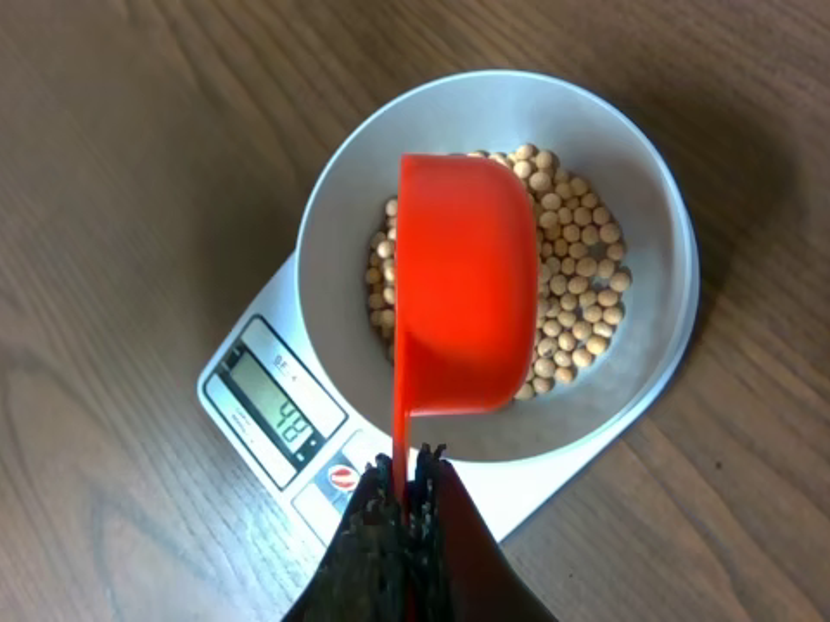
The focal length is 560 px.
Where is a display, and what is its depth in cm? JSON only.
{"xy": [268, 398], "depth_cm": 26.7}
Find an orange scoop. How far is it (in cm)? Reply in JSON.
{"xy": [450, 287], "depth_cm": 9.9}
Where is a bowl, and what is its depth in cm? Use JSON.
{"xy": [491, 111], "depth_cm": 18.3}
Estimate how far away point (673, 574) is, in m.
0.22
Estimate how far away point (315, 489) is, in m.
0.26
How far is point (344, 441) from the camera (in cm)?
25.0
